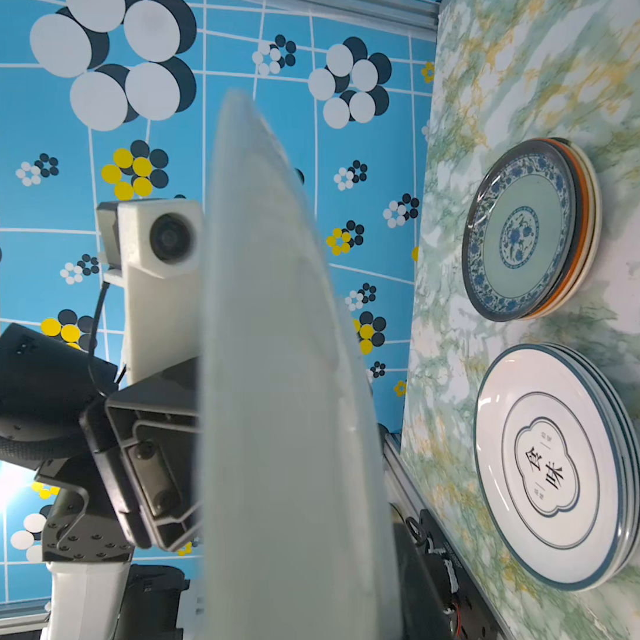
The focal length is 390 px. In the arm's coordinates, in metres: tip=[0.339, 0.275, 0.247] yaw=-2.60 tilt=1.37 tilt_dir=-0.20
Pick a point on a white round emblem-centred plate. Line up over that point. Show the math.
White round emblem-centred plate: at (546, 452)
Going straight down, the gripper lands: right of the image
Gap right in the image ≈ -0.203 m
Gap up in the image ≈ 0.014 m
Image right, in the arm's axes = (cos(yaw), sin(yaw)) = (cos(-2.60), sin(-2.60)) = (-0.857, -0.516)
Image up, in the arm's axes = (-sin(yaw), cos(yaw)) = (0.516, -0.857)
Move = gap right * image right + gap up * image up = -0.203 * (-0.857, -0.516) + 0.014 * (0.516, -0.857) = (0.181, 0.093) m
Goal = tip + move = (0.339, 0.275) + (0.181, 0.093) = (0.520, 0.368) m
Distance to move = sqrt(0.181^2 + 0.093^2) = 0.203 m
Already lined up (within 0.02 m)? 0.203 >= 0.02, so no
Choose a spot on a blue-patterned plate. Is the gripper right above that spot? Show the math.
Blue-patterned plate: at (523, 210)
Going straight down, the gripper lands: right of the image
Gap right in the image ≈ -0.158 m
Gap up in the image ≈ 0.205 m
Image right, in the arm's axes = (cos(yaw), sin(yaw)) = (cos(-2.60), sin(-2.60)) = (-0.857, -0.516)
Image up, in the arm's axes = (-sin(yaw), cos(yaw)) = (0.516, -0.857)
Move = gap right * image right + gap up * image up = -0.158 * (-0.857, -0.516) + 0.205 * (0.516, -0.857) = (0.241, -0.094) m
Goal = tip + move = (0.339, 0.275) + (0.241, -0.094) = (0.580, 0.181) m
Distance to move = sqrt(0.241^2 + (-0.094)^2) = 0.259 m
Lined up (within 0.02 m)? 0.259 >= 0.02, so no
